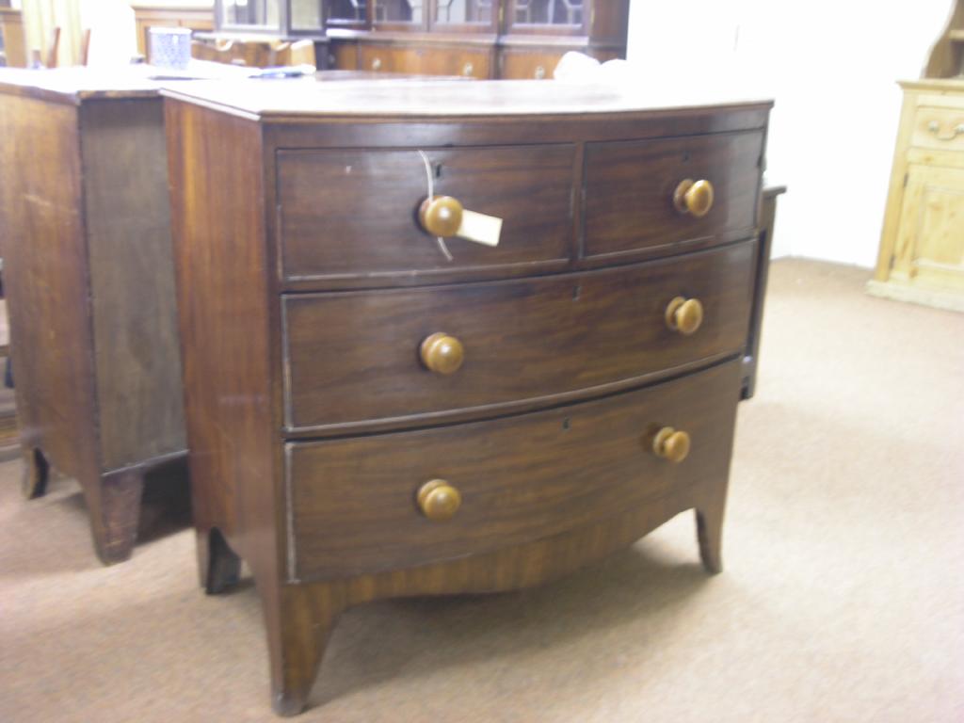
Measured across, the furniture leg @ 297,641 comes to 0.10 m.
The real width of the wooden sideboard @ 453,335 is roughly 1.09 m.
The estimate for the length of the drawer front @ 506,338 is 0.83 m.
